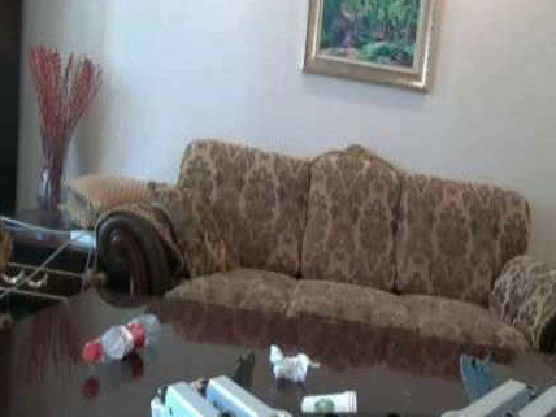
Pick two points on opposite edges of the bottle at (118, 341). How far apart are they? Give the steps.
True size ≈ 18.9 cm
Endpoints: (83, 360), (158, 321)
Apparent size = √((158 - 83)² + (360 - 321)²) = 85 px
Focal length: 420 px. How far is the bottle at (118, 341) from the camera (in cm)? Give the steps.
Depth = focal length · true size / apparent size = 420 · 18.9 / 85 = 93.4 cm
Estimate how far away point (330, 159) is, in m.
2.602
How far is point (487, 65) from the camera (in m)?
2.810
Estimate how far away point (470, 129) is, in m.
2.831
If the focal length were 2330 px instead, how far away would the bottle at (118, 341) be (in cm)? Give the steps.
Depth = focal length · true size / apparent size = 2330 · 18.9 / 85 = 518.1 cm
